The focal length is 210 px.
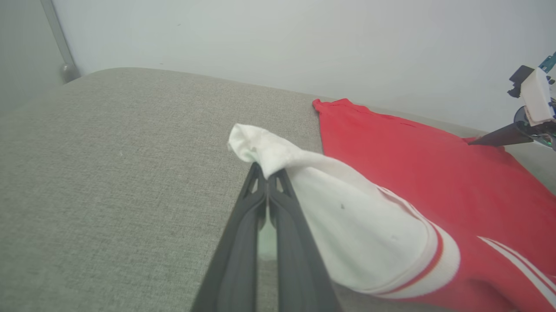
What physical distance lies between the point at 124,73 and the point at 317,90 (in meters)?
0.452

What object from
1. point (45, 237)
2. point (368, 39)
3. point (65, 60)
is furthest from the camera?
point (65, 60)

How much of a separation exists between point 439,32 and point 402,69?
4.37 inches

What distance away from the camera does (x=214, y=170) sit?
0.212 metres

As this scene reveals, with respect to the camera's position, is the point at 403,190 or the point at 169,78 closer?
the point at 403,190

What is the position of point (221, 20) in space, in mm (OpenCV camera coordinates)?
(-135, -314, 518)

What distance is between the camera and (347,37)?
0.516 meters

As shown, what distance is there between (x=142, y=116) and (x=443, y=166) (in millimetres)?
396

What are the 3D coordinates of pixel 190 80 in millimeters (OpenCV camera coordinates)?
(-156, -123, 384)

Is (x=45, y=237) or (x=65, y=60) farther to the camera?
(x=65, y=60)

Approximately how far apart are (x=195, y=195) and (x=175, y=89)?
0.736ft

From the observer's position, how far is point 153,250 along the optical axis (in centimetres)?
14.9

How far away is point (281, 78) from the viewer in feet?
1.942

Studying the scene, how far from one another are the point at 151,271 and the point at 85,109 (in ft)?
0.789

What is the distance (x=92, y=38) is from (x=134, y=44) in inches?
4.93

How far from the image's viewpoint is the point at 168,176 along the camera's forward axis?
199mm

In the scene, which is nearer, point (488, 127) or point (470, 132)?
point (470, 132)

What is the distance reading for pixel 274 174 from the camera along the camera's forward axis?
0.291ft

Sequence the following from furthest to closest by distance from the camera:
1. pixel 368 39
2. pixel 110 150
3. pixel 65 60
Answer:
1. pixel 65 60
2. pixel 368 39
3. pixel 110 150

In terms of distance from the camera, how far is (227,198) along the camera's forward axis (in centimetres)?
19.1

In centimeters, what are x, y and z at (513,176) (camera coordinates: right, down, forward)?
(33.9, 4.1, 28.6)

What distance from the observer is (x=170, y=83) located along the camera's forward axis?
357 mm

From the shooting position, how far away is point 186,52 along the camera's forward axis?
1.884 feet
